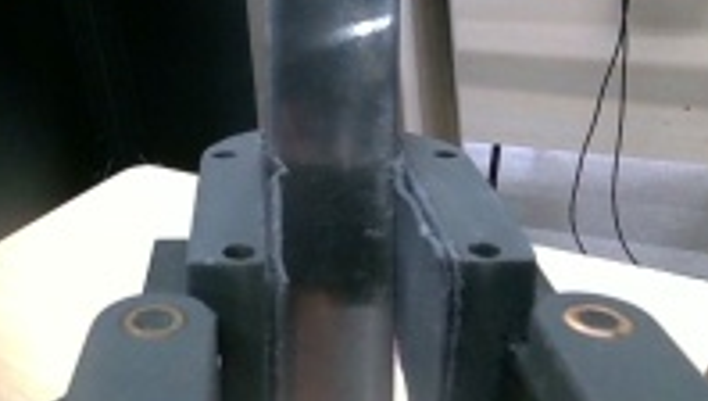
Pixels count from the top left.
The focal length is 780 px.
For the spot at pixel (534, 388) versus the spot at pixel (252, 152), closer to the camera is the spot at pixel (534, 388).
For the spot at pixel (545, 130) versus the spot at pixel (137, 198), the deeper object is the spot at pixel (545, 130).
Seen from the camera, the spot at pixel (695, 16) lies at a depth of 136 centimetres.
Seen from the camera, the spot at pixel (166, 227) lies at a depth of 64 centimetres.
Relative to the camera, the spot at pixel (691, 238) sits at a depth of 158 centimetres.
